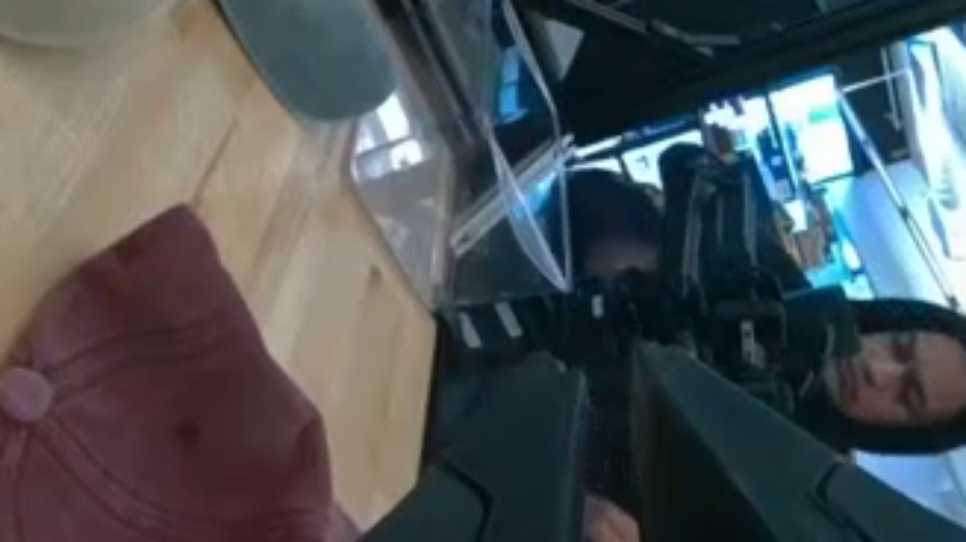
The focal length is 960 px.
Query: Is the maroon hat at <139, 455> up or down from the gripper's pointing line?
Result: Down.
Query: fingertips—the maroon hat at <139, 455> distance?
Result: 10 inches.
